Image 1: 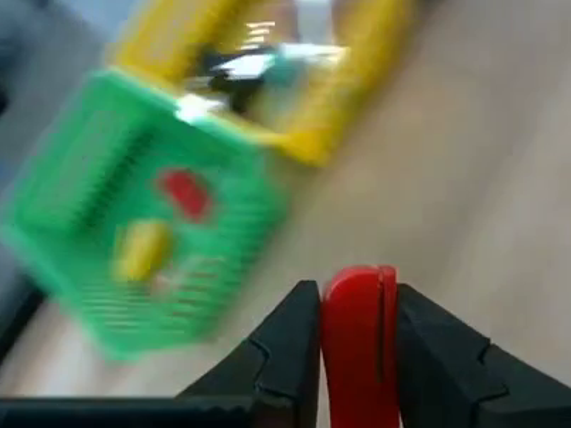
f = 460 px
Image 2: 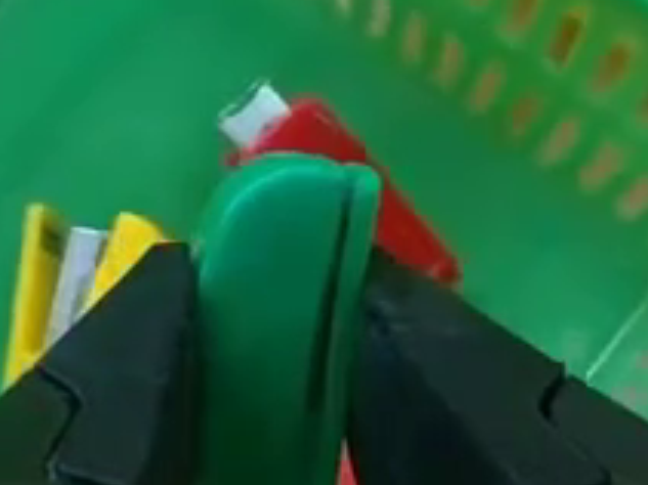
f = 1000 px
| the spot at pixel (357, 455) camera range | 9.5 cm |
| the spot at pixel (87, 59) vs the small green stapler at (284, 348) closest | the small green stapler at (284, 348) |
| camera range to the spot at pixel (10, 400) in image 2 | 7.0 cm |
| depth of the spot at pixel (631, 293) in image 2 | 16.6 cm |
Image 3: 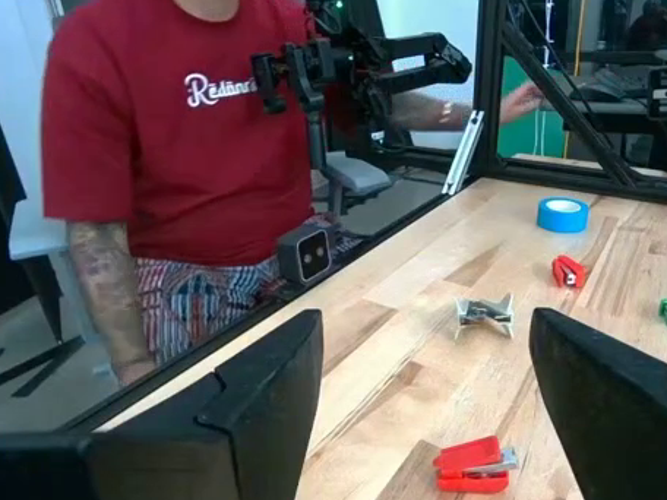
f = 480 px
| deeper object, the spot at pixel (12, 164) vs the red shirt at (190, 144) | the spot at pixel (12, 164) |
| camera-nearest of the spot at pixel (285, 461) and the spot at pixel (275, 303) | the spot at pixel (285, 461) |
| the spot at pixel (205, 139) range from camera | 54.3 cm |
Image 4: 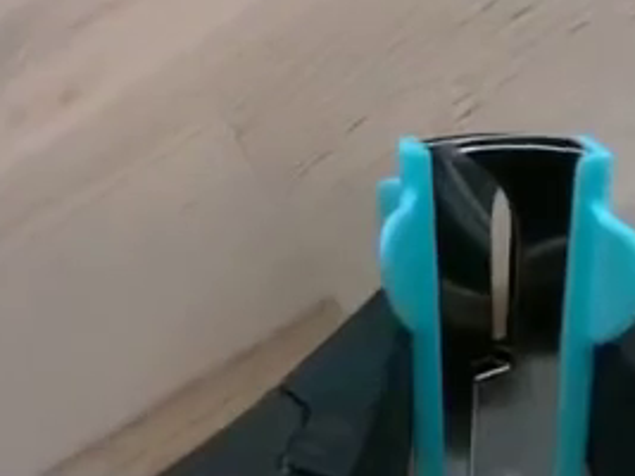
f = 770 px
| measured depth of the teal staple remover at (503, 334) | 9.2 cm |
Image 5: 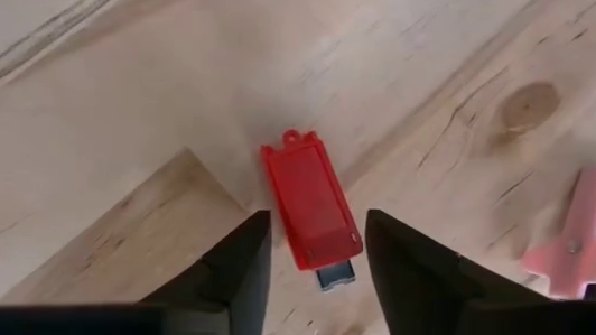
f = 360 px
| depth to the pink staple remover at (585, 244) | 13.3 cm |
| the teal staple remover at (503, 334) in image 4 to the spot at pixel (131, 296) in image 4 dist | 5.6 cm |
